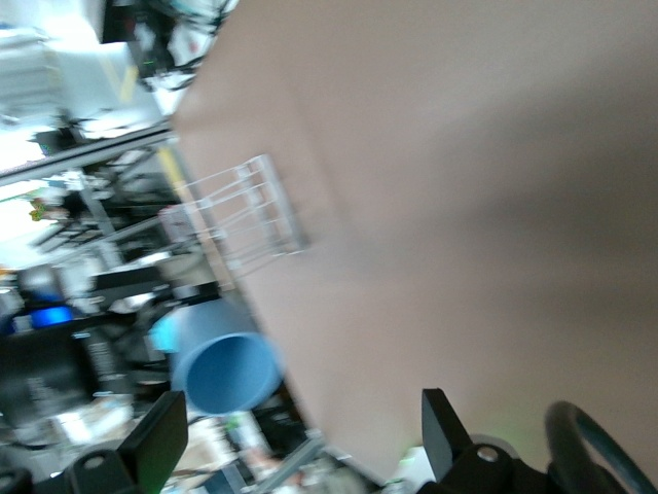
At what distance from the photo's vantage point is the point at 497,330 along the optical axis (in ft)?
1.83

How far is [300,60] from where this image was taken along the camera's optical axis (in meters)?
0.64

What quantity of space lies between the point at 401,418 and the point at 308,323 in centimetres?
31.5

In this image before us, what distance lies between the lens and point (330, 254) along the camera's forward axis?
0.81 meters

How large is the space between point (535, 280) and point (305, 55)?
0.47m

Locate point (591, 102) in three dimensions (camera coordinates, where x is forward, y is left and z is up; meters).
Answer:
(0.361, -0.238, 0.134)

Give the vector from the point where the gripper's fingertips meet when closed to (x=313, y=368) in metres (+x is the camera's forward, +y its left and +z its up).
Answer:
(0.954, 0.041, -0.278)

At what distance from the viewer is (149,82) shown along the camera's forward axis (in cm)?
112.4

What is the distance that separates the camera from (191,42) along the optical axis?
0.90m

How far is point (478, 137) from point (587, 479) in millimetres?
427

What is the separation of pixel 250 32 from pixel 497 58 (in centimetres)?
47.8

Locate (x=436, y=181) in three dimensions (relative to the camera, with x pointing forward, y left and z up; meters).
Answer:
(0.533, -0.141, 0.090)

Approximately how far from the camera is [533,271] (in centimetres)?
47.6

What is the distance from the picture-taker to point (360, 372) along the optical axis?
91.7 cm

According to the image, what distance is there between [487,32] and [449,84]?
6.8 cm

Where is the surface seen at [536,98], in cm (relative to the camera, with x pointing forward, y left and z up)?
(39.5, -20.5, 15.1)

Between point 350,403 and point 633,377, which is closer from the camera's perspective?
point 633,377

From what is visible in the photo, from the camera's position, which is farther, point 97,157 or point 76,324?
point 97,157

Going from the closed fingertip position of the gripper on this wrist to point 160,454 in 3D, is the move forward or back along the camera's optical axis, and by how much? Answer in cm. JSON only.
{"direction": "back", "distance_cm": 3.8}

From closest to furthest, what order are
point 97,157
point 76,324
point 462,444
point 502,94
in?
point 462,444
point 76,324
point 502,94
point 97,157

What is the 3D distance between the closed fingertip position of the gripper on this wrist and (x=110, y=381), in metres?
0.24

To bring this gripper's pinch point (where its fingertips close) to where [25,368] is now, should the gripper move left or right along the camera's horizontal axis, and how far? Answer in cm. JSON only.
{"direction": "left", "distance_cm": 22.3}

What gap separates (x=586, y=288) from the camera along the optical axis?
43.3 centimetres

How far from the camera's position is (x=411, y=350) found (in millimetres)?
732

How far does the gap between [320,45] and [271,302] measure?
0.73m

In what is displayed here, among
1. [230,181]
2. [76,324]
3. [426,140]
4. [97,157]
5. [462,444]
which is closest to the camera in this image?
[462,444]

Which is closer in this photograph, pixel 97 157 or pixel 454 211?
pixel 454 211
